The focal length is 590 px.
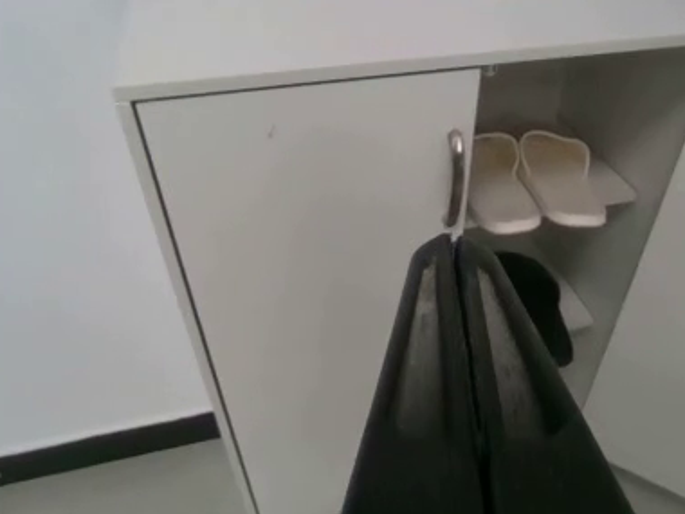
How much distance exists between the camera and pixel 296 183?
42.1 cm

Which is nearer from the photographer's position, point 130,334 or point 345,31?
point 345,31

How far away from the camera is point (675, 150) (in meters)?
0.523

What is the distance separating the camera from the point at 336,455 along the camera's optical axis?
66.0 cm

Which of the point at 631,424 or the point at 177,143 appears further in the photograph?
the point at 631,424

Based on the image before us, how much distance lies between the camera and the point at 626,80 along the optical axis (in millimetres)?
587

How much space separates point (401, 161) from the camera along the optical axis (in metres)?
0.431

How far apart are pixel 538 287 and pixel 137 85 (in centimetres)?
55.3

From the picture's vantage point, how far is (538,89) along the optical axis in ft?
2.367

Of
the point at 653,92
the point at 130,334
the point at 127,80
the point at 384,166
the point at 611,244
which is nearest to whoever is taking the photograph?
the point at 127,80

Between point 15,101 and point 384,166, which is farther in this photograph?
point 15,101

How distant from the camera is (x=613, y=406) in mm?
715

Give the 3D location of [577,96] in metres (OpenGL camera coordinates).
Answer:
(0.286, 0.195, -0.694)

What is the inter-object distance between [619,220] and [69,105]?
23.49 inches

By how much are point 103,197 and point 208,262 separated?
314mm

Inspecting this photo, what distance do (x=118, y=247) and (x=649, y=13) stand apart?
0.617 metres

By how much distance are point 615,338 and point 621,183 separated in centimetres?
17.9

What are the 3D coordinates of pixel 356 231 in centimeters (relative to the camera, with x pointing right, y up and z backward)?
(1.2, 1.9, -46.1)

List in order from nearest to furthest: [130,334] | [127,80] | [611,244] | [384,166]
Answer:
[127,80] < [384,166] < [611,244] < [130,334]

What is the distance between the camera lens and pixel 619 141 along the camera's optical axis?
24.38 inches

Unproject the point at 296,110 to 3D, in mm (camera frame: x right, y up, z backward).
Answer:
(-28, 93, -387)

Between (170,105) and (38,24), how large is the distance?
1.000ft

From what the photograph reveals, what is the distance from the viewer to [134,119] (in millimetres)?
363
